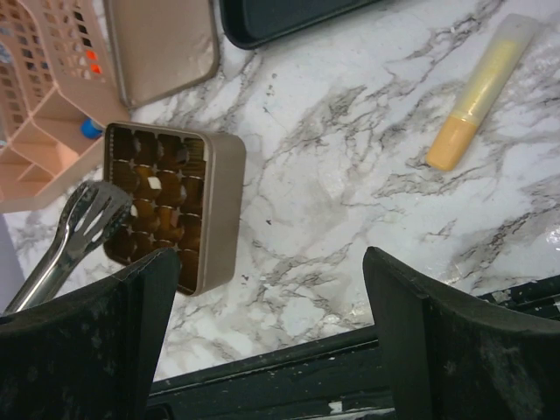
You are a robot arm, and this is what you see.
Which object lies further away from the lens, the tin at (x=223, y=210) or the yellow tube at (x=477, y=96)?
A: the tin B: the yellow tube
A
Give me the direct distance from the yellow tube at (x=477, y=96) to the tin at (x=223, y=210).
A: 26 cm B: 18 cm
A
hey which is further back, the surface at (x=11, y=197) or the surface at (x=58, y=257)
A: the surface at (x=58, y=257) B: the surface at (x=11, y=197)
B
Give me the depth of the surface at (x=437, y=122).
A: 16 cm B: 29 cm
B
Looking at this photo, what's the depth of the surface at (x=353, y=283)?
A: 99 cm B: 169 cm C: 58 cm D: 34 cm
D
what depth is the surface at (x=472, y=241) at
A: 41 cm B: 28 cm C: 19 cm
B
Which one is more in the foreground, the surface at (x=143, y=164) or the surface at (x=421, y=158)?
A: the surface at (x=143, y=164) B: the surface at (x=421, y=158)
B
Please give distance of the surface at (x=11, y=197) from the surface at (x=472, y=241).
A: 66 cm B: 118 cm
A
